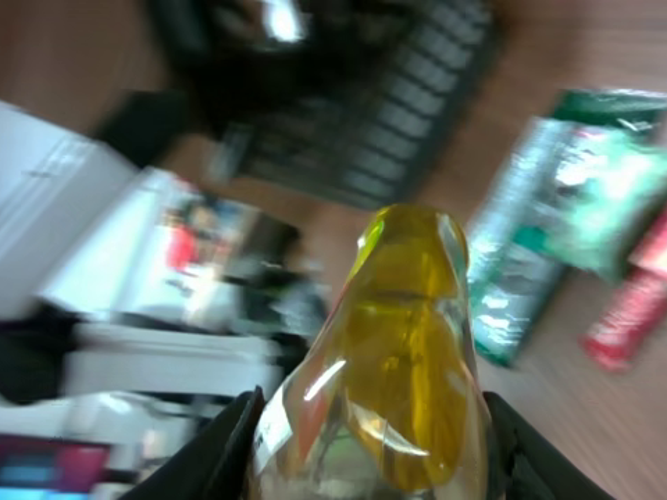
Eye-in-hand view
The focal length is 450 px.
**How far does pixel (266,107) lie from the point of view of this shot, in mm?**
420 millimetres.

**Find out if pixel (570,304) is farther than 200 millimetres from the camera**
Yes.

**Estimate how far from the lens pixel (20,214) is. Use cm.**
38.4 centimetres.

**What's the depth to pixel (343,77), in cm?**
42.2 centimetres.

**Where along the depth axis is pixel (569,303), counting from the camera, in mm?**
392 millimetres.

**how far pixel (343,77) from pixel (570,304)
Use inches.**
11.7 inches.

